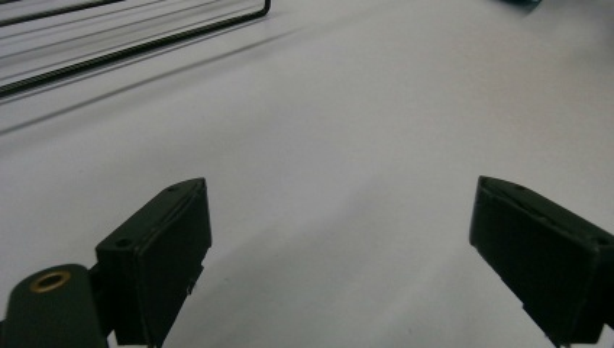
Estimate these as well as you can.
depth from camera for the spot at pixel (442, 155)
=> Its depth is about 171 mm.
How much distance separates the camera from the spot at pixel (500, 52)?
=> The camera is 235 mm from the spot at pixel (500, 52).
Depth check: which is nearer the camera, the spot at pixel (558, 47) or the spot at pixel (297, 181)?
=> The spot at pixel (297, 181), I think.
